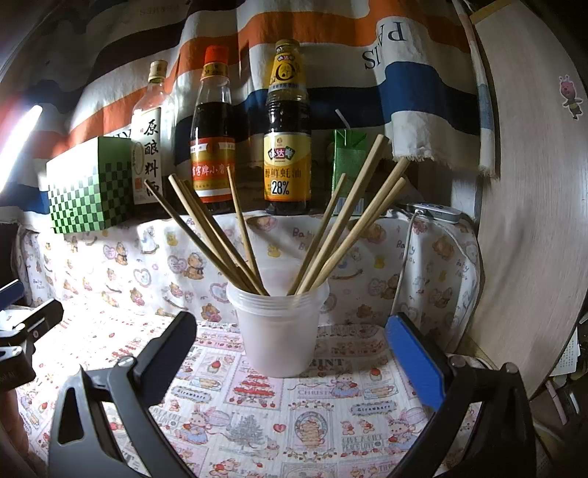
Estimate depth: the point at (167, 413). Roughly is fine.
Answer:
141 mm
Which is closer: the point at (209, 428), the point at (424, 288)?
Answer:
The point at (209, 428)
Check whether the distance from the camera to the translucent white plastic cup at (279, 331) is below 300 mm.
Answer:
Yes
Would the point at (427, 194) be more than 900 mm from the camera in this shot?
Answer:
No
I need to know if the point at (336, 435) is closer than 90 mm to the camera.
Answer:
No
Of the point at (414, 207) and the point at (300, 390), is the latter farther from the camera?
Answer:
No
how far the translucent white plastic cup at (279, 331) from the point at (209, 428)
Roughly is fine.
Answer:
112 mm
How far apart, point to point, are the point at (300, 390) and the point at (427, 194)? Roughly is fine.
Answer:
368 mm
